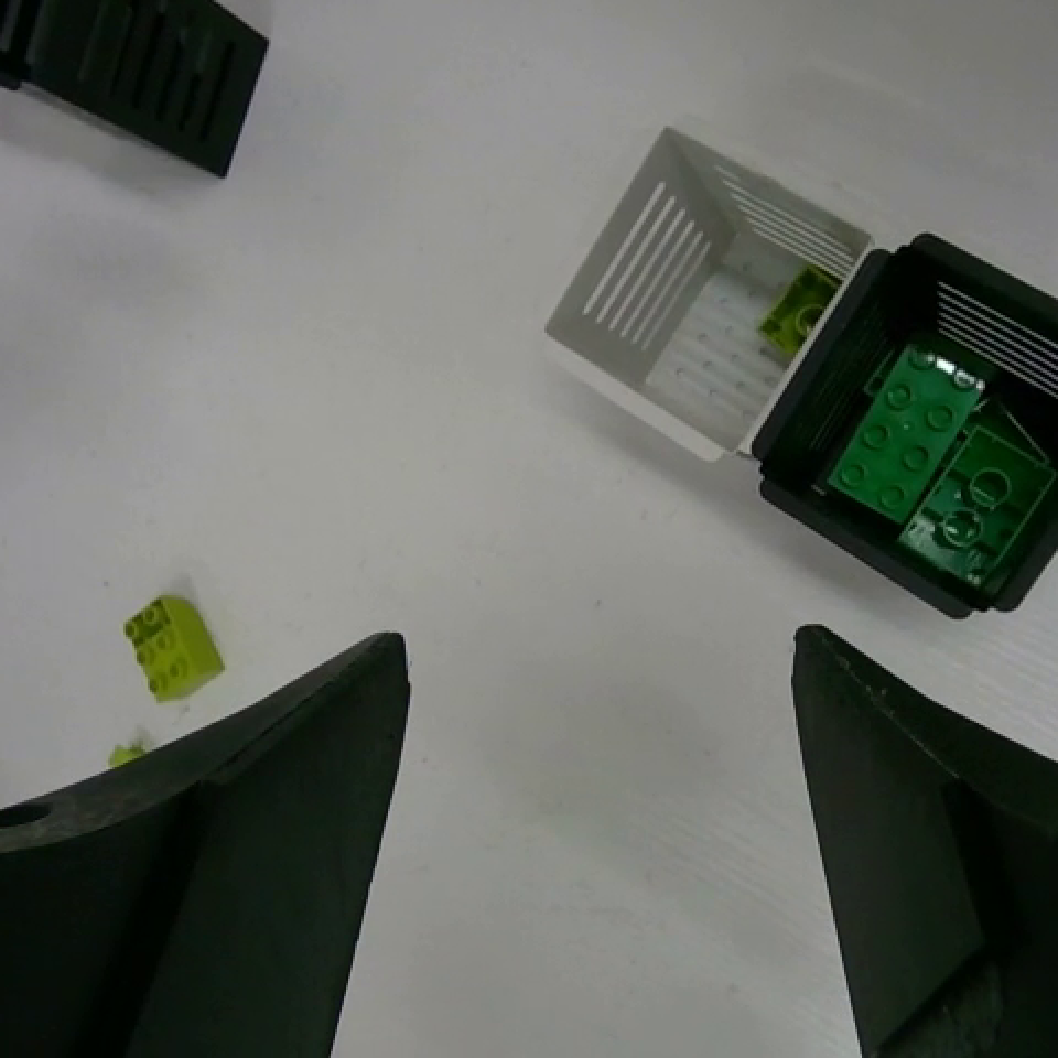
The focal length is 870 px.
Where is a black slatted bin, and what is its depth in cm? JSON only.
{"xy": [957, 417], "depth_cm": 30.3}
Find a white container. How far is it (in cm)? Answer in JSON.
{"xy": [706, 241], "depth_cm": 34.1}
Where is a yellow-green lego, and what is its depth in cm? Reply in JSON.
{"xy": [177, 655], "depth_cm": 44.4}
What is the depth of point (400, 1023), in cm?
42.0
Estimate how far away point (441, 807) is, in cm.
41.2
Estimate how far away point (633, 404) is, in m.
0.268
